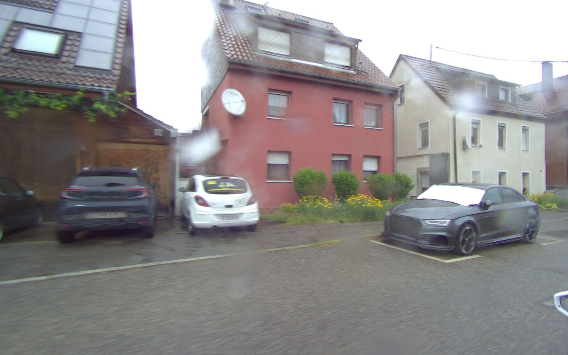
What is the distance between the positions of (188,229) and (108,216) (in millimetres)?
1627

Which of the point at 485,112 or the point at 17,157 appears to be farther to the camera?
the point at 485,112

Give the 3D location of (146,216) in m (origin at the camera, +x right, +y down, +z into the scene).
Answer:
(-3.01, 0.76, 6.26)

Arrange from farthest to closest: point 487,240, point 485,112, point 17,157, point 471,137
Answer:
point 471,137, point 485,112, point 17,157, point 487,240

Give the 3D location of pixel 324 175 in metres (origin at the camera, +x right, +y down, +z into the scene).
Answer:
(1.68, -0.17, 12.54)

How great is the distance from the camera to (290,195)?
11.9 meters

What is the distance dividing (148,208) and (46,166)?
5.16 meters

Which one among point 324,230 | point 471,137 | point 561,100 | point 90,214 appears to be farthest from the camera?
point 561,100

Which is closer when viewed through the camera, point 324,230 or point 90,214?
point 90,214

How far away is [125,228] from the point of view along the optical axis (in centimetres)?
594

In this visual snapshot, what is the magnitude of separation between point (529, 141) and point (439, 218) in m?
18.3

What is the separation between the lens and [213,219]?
677 centimetres

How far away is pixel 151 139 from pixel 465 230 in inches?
374

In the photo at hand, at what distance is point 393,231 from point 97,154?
9.20 meters

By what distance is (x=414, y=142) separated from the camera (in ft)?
57.7

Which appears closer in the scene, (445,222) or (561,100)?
(445,222)

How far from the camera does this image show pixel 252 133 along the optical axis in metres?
11.2

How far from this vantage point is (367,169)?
14.0 metres

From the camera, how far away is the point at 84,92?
8780mm

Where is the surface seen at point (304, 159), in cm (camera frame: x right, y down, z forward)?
(77, -81, 1218)

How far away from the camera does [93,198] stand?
578 cm

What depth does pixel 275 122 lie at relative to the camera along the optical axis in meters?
11.7

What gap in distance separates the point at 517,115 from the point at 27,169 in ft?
79.7
